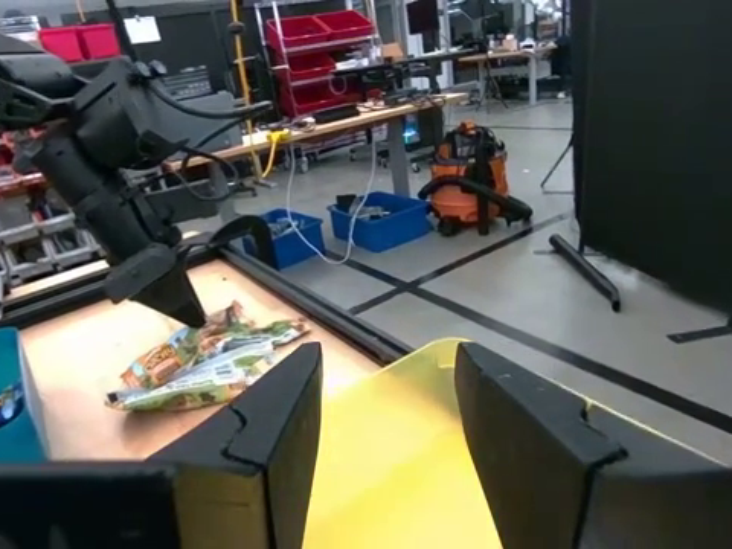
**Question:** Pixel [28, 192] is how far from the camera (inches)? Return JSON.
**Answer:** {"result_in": 74.7}

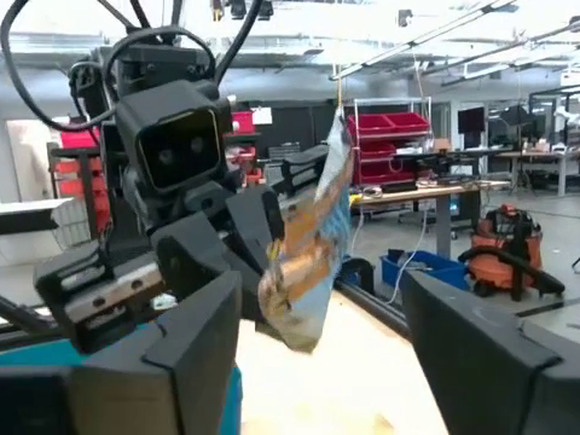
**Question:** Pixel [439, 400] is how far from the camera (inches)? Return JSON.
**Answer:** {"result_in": 3.4}

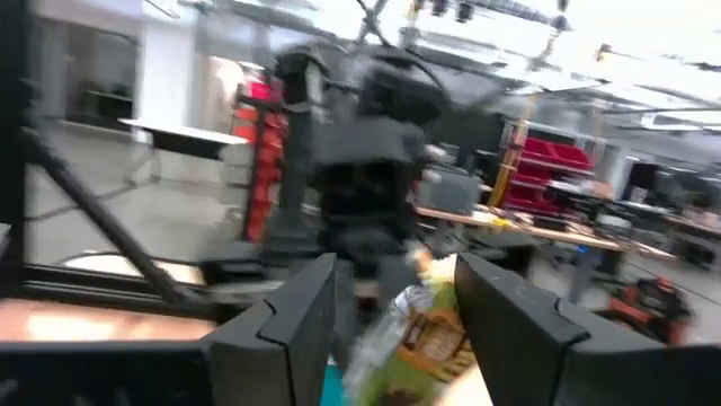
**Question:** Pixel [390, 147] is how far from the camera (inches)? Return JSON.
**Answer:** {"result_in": 7.7}

